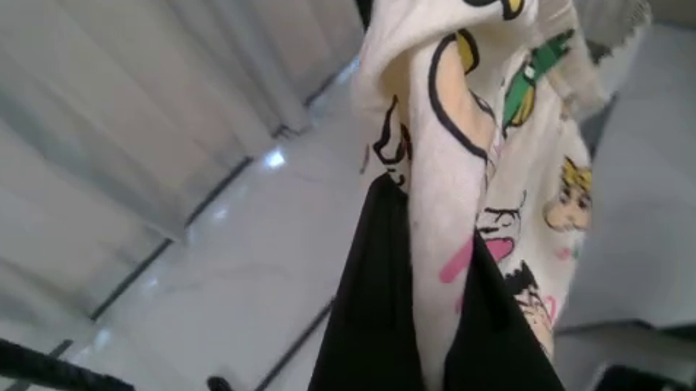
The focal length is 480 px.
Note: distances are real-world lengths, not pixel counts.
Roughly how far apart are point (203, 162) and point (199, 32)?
16.93 inches

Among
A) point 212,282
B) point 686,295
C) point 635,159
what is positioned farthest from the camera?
point 212,282

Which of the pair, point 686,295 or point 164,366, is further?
point 164,366

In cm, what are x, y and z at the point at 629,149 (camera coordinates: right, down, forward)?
(76.1, -12.4, 123.9)

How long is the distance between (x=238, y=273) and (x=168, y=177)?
379 millimetres

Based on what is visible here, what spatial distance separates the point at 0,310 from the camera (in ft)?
4.060

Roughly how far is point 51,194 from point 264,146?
627 mm

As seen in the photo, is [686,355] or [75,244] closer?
[686,355]

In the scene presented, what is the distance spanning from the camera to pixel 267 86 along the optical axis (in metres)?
1.497

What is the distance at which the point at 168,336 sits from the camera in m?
1.375

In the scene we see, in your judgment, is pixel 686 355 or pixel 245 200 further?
pixel 245 200

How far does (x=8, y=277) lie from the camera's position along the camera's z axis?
125.8 cm

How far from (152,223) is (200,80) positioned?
44.7 cm

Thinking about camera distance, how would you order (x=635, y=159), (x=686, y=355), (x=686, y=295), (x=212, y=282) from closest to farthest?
(x=686, y=355)
(x=686, y=295)
(x=635, y=159)
(x=212, y=282)

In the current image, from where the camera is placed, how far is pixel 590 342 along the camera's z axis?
0.783 m

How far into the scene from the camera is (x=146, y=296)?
147.7 centimetres

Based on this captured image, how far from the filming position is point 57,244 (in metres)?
1.332

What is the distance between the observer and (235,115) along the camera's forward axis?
1504 mm

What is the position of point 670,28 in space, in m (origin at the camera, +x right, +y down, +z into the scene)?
(1.004, -0.521, 1.417)

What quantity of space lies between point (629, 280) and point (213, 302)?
1.100 metres

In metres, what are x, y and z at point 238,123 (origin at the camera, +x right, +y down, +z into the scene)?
(-0.348, -0.231, 1.530)

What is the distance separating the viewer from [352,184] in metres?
1.472

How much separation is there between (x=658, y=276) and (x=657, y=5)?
892mm
